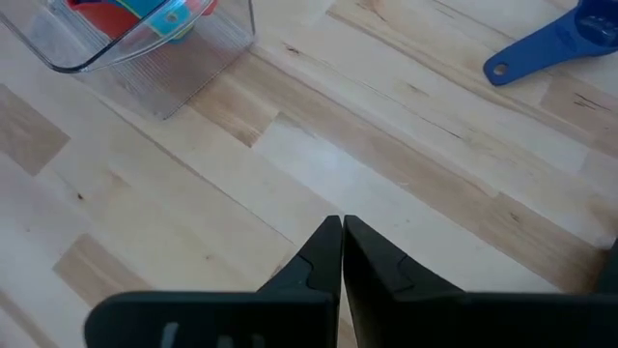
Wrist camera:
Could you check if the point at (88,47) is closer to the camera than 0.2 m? no
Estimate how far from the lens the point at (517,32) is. 0.296 m
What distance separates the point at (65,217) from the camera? 0.268 m
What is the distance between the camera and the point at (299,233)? 0.253 m
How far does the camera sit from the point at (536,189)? 0.252 m
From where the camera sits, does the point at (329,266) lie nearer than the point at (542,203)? yes
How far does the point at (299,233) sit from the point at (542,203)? 0.196 m
